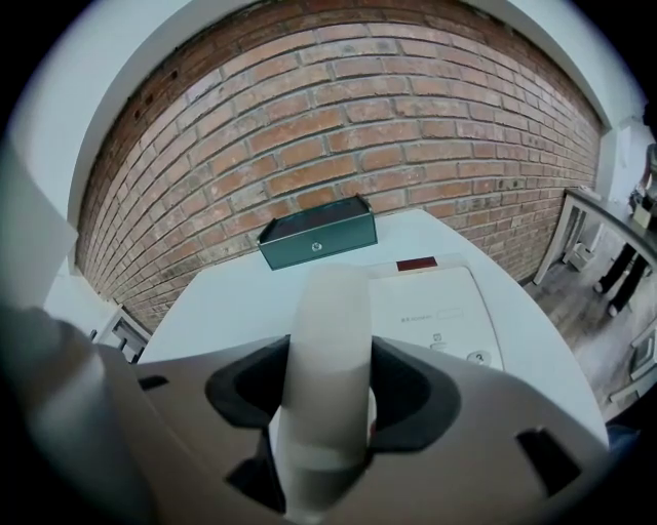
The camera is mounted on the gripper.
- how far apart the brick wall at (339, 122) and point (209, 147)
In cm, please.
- 33.9 cm.
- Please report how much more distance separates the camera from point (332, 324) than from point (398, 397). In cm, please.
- 3.5 cm.
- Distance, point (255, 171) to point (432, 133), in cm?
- 47.8 cm.
